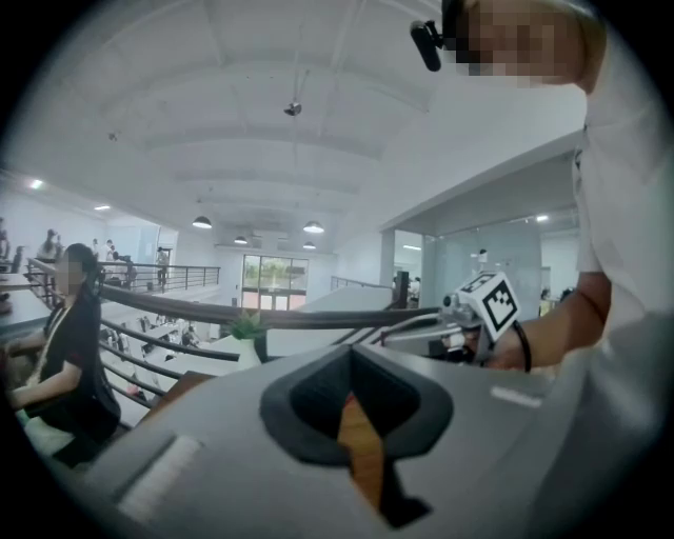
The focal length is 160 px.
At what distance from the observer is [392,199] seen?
2.75 meters

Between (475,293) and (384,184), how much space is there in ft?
11.21

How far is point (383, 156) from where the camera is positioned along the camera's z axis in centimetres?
297.6

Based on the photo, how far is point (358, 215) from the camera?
14.950 feet

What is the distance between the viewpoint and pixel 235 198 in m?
4.84

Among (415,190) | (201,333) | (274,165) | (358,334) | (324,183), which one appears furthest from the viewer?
(201,333)

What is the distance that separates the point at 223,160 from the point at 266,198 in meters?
2.01

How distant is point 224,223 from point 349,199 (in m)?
5.46

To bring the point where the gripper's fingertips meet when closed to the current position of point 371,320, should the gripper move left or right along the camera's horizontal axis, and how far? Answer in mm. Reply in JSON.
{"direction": "right", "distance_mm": 143}

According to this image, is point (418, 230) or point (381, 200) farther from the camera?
point (418, 230)

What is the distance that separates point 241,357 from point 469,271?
4.47 m

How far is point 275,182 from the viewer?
13.514 feet

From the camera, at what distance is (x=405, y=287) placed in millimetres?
2526

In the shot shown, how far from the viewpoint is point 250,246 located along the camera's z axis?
20.641ft

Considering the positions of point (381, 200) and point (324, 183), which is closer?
point (381, 200)

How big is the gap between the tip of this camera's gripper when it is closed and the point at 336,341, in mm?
2441

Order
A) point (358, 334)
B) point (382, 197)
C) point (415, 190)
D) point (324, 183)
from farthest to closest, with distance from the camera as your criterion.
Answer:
point (324, 183) > point (382, 197) > point (358, 334) > point (415, 190)

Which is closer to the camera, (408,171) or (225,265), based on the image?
(408,171)

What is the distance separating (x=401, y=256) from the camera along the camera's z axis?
4828 millimetres

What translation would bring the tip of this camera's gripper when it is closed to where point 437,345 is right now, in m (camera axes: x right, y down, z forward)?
(0.122, 0.051, 0.073)

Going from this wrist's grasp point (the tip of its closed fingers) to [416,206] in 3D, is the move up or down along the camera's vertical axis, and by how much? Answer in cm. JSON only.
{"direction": "up", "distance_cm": 97.1}

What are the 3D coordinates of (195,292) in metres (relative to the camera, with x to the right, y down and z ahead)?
(-5.682, 0.913, 4.902)

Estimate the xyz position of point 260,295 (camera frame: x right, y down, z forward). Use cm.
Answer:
(-344.1, 113.9, 634.8)

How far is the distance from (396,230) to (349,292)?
2305mm

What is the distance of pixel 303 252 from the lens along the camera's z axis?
6548 millimetres

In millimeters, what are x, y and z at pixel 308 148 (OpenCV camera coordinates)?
(-730, -2663, 3002)

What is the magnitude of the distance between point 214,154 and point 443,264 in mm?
6654
